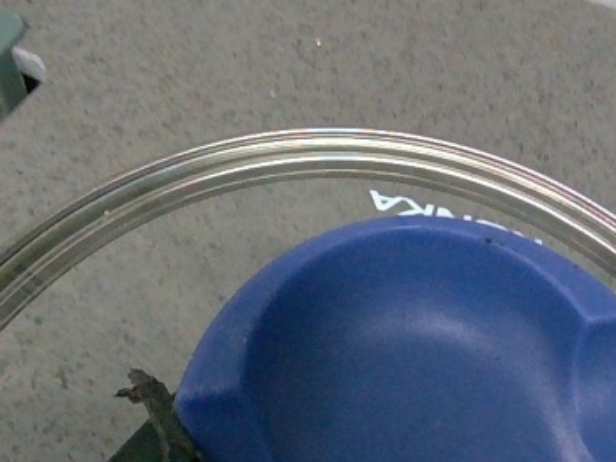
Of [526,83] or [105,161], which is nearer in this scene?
[105,161]

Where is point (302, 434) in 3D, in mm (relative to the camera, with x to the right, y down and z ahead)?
(-1, 25, 85)

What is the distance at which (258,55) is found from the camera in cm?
35.3

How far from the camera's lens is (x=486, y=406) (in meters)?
0.087

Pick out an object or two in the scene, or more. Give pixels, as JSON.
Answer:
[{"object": "glass lid", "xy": [22, 320]}]

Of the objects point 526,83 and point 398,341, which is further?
point 526,83

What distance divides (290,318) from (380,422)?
17mm

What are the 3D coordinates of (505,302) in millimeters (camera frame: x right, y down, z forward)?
(26, 9, 89)

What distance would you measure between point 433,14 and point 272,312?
1.085ft

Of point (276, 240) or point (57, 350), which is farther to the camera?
point (276, 240)

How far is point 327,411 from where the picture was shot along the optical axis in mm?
87

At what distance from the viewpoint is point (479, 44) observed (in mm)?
368

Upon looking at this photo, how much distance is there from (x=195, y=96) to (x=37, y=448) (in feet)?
0.561

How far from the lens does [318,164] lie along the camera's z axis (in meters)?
0.154

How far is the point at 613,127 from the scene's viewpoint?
334 millimetres

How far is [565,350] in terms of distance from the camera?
85mm

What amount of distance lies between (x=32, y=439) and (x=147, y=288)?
6.4cm

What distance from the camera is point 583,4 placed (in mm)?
397
